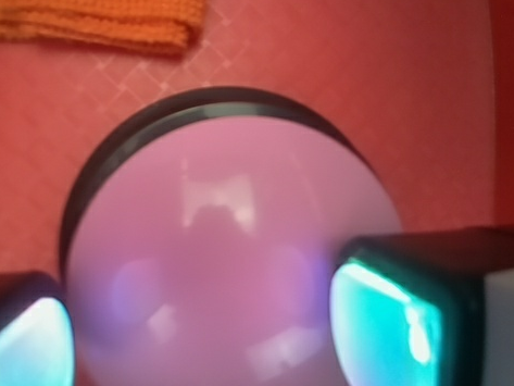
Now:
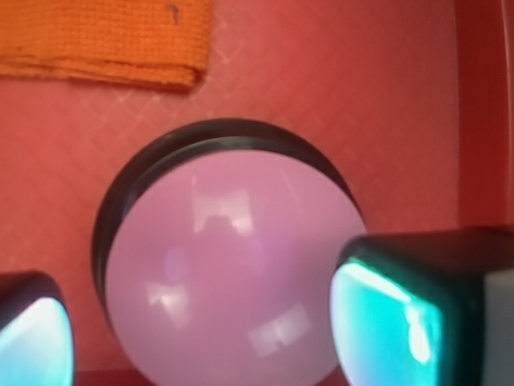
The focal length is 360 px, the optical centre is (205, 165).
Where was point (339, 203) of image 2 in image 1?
[365, 188]
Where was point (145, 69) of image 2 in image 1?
[127, 25]
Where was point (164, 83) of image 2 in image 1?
[151, 42]
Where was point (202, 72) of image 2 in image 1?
[197, 31]
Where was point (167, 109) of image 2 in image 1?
[156, 77]
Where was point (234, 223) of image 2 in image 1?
[232, 210]
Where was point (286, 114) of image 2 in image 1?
[296, 88]
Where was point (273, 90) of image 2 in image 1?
[281, 59]
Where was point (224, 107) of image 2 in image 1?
[223, 77]
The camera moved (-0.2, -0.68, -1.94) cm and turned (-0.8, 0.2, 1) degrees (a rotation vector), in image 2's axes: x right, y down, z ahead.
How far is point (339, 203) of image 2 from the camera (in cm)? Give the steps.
In image 1: (365, 188)
Lens distortion: small
Without the rotation = (365, 188) rotated by (0.8, -0.2, -1) degrees = (364, 180)
Parallax in x = 364 − 339 = 25 px
Pixels from centre = 364 − 205 = 159 px
Depth = (focal length × move right − pixels from centre × move ahead) ÷ parallax = (360 × (-0.2) − 159 × (-1.94)) ÷ 25 = (-72 − (-308.46)) ÷ 25 = 236.46 ÷ 25 = 9.5 cm
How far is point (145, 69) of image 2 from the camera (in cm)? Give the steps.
In image 1: (127, 25)
Lens distortion: small
Without the rotation = (127, 25) rotated by (0.8, -0.2, -1) degrees = (123, 20)
Parallax in y = 20 − 69 = -49 px
Pixels from centre = 20 − 165 = -145 px
Depth = (focal length × move down − pixels from centre × move ahead) ÷ parallax = (360 × (-0.68) − (-145) × (-1.94)) ÷ (-49) = (-244.8 − 281.3) ÷ (-49) = -526.1 ÷ (-49) = 10.7 cm
